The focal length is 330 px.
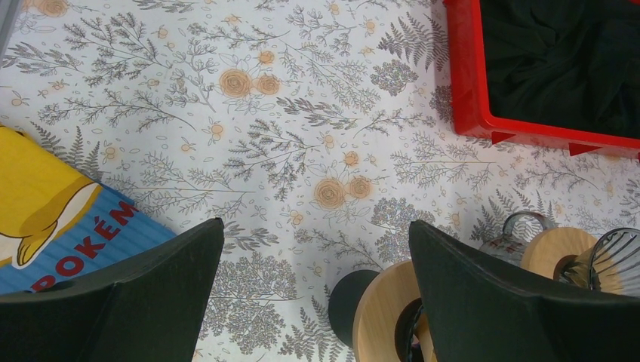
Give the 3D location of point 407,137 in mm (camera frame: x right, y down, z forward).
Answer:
(119, -65, 449)

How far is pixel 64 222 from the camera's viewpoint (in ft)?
1.014

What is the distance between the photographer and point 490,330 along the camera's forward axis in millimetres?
80

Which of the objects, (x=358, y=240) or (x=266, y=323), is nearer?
(x=266, y=323)

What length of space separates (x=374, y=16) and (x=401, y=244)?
333 mm

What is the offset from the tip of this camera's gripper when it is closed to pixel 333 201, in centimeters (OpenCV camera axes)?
(1.7, 0.3, 25.5)

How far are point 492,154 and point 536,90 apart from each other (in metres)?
0.116

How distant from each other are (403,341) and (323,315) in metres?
0.147

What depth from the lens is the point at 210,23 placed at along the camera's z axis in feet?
1.361

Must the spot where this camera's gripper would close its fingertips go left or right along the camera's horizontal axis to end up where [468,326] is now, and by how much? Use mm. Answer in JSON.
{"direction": "right", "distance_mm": 44}

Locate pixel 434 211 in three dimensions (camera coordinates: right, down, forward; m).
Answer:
(0.151, 0.036, 0.435)

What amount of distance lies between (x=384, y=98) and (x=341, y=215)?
0.584ft

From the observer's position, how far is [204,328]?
0.341 metres

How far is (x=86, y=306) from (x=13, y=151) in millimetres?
351

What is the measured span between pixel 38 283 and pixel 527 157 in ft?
2.020

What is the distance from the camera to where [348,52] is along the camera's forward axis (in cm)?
45.5

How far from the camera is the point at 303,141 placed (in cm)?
41.1

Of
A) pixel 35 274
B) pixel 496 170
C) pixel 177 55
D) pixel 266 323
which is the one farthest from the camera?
pixel 496 170

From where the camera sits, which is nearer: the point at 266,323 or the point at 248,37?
the point at 266,323

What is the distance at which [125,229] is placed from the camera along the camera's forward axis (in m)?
0.327

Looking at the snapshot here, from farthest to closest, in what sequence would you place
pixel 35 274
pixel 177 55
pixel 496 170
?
pixel 496 170 → pixel 177 55 → pixel 35 274

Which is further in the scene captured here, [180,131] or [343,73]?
[343,73]

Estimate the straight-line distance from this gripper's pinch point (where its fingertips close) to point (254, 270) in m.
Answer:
0.241

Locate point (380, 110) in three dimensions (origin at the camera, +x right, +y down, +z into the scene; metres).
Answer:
(0.080, -0.102, 0.447)

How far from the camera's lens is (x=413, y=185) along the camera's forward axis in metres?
0.436

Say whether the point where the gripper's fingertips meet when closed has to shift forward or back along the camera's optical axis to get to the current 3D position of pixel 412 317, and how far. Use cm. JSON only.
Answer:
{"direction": "forward", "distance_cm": 9.5}

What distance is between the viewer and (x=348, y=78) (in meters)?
0.446
